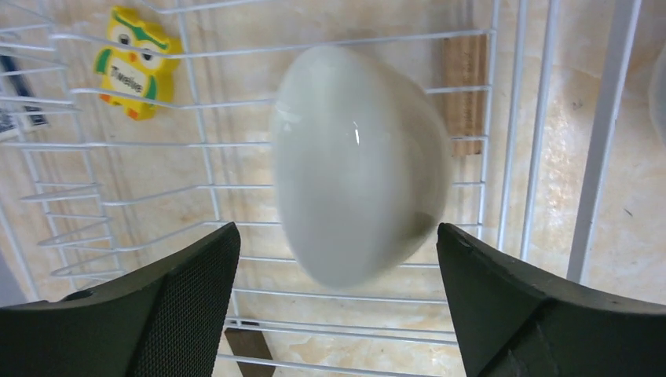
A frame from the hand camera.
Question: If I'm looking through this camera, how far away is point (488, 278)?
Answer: Maybe 9.9 centimeters.

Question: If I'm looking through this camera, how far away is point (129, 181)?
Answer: Maybe 29.9 centimeters.

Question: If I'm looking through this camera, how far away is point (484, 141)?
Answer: Maybe 22.9 centimeters.

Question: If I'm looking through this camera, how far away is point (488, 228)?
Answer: Maybe 24.9 centimeters.

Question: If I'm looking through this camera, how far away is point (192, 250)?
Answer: Maybe 10.8 centimeters.

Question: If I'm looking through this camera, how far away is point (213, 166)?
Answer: Maybe 27.7 centimeters.

